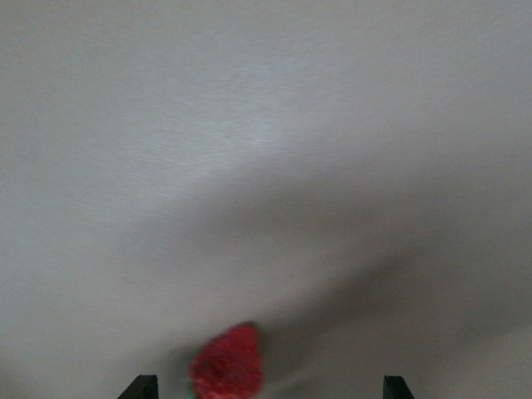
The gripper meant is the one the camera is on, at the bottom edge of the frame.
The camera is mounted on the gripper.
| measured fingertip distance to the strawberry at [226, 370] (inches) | 0.9 |
